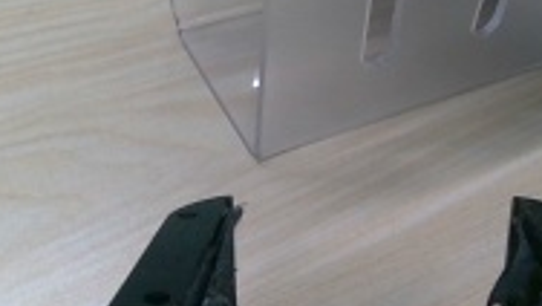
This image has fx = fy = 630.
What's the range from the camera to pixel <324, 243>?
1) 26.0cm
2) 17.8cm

2) 17.8cm

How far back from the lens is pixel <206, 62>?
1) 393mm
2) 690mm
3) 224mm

3) 224mm

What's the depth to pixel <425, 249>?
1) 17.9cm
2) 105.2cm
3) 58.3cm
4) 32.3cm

1) 17.9cm

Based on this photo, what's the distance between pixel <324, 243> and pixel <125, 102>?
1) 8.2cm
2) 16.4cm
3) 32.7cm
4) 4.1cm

1) 8.2cm

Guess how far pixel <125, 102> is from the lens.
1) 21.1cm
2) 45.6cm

1) 21.1cm

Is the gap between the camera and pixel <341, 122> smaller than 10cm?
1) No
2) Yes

1) No

